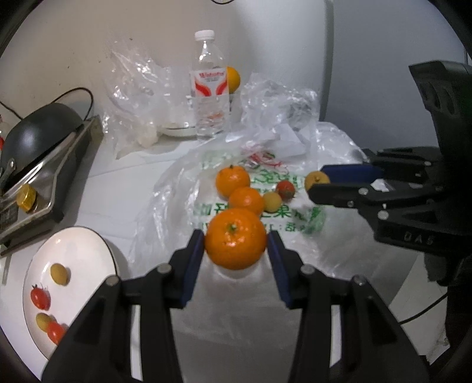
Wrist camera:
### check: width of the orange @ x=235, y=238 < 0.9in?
no

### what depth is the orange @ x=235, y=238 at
10.6cm

